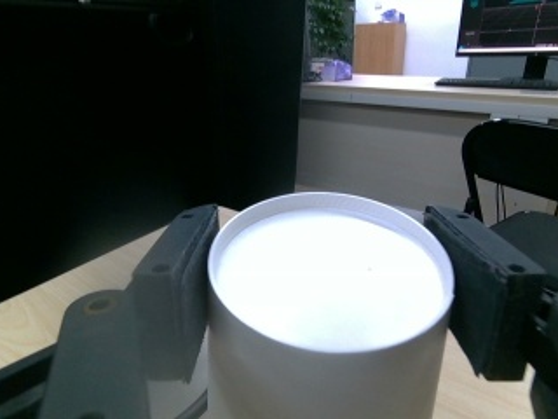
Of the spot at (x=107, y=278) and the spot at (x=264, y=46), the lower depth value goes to the spot at (x=107, y=278).
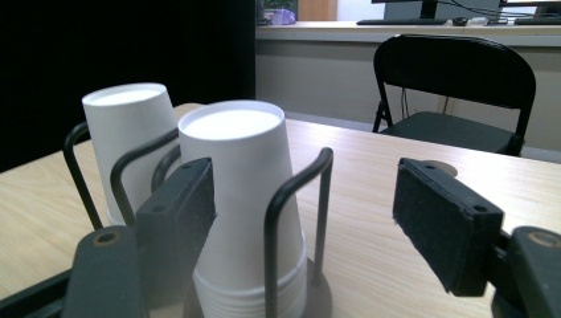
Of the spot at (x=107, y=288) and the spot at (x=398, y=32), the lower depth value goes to the spot at (x=107, y=288).
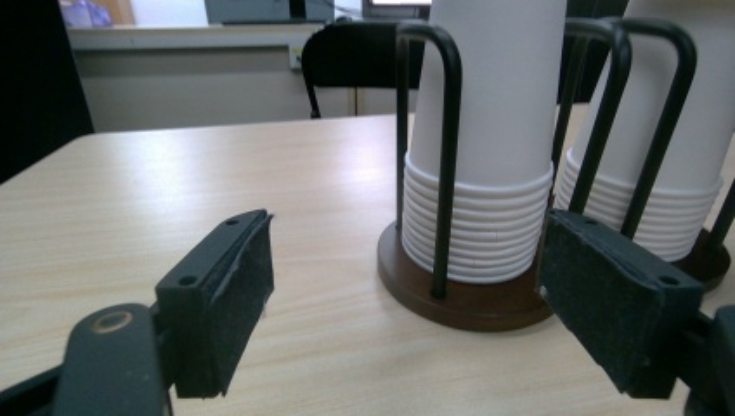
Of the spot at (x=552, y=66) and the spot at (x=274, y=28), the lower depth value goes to the spot at (x=552, y=66).
